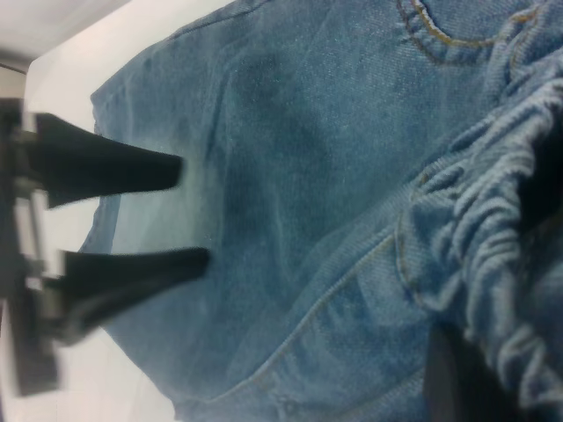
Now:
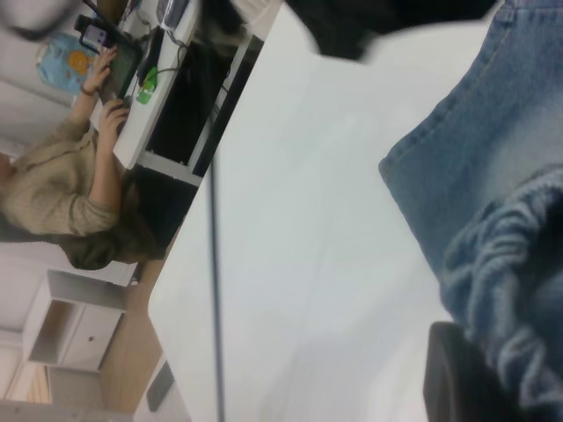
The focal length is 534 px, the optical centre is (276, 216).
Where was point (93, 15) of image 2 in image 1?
out of view
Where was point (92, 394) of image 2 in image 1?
out of view
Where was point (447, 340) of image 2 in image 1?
on the gripper
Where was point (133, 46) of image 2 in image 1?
out of view
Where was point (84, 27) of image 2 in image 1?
out of view
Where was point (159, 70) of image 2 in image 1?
out of view
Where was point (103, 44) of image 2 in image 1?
out of view
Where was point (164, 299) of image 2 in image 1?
out of view
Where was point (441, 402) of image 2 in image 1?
on the gripper
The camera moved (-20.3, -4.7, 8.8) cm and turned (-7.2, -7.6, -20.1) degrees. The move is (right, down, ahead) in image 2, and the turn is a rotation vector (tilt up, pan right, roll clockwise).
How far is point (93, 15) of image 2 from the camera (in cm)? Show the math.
Match in image 1: out of view, so can't triangulate
Estimated depth ≈ 226.5 cm
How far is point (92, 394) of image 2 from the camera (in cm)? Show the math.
Match in image 1: out of view, so can't triangulate
Estimated depth ≈ 292.1 cm
